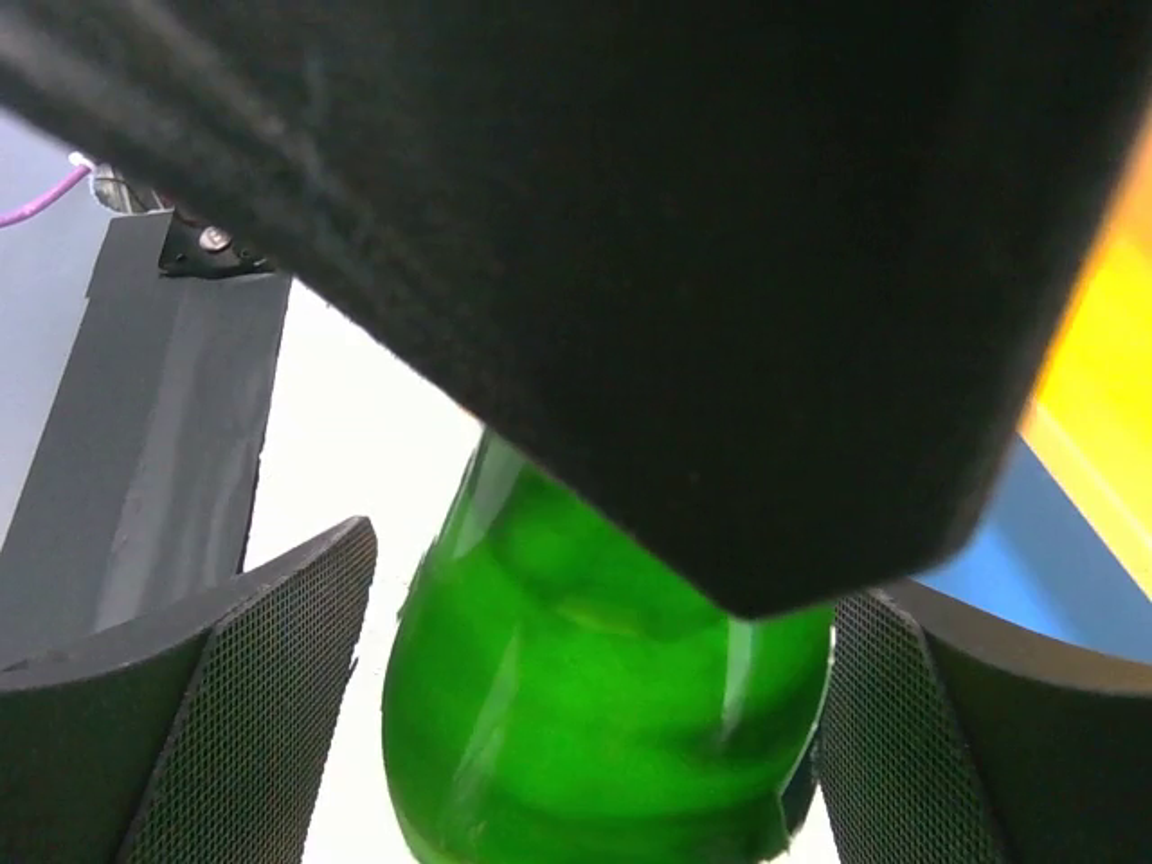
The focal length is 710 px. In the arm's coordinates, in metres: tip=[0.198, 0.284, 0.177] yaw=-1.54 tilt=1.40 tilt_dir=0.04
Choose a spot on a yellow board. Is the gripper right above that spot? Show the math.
Yellow board: at (1086, 427)
Where the gripper would land: (596, 682)
Gap right in the picture ≈ 0.127 m
Gap up in the picture ≈ 0.031 m
Picture right, in the arm's axes = (cos(yaw), sin(yaw)) = (cos(-1.54), sin(-1.54)) = (0.031, -1.000)
Picture up, in the arm's axes = (-sin(yaw), cos(yaw)) = (1.000, 0.031)
Move = gap right × picture right + gap up × picture up = 0.127 × (0.031, -1.000) + 0.031 × (1.000, 0.031) = (0.035, -0.126) m
Target = tip + move = (0.198, 0.284) + (0.035, -0.126) = (0.233, 0.158) m
Distance to move = √(0.035² + (-0.126)²) = 0.131 m
Lined up (within 0.02 m)? 0.131 ≥ 0.02, so no
